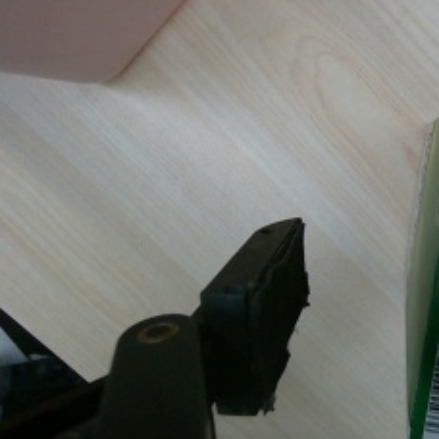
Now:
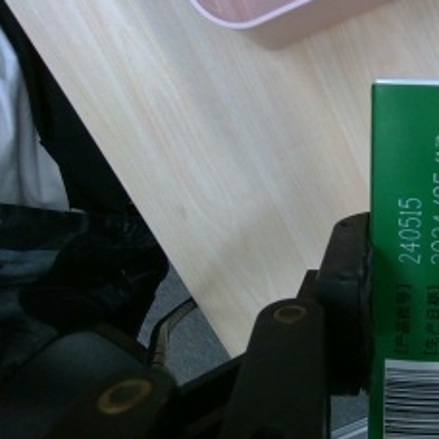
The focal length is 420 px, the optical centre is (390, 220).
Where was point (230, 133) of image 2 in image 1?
[110, 214]
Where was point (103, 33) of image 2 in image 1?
out of view
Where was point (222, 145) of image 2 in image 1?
[107, 232]
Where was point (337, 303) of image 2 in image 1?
on the gripper
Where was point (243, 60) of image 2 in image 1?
[87, 112]
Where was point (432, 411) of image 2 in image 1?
moved
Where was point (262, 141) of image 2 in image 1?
[153, 209]
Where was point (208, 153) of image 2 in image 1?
[96, 248]
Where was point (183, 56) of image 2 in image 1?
[17, 137]
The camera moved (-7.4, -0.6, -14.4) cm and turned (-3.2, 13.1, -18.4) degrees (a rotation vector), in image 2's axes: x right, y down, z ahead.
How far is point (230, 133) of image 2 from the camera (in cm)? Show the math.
Match in image 1: (110, 214)
Lens distortion: small
Without the rotation = (110, 214) rotated by (3.2, -13.1, 18.4) degrees = (-33, 62)
Shift in x = -33 - 230 = -263 px
Pixels from centre = -33 - 390 = -423 px
Depth = (focal length · move right - pixels from centre · move ahead) / shift = (420 · (-7.4) - (-423) · (-14.4)) / (-263) = (-3108 - 6091.2) / (-263) = -9199.2 / (-263) = 35.0 cm
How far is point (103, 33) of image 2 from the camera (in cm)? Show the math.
Match in image 1: out of view, so can't triangulate
Depth ≈ 31.9 cm
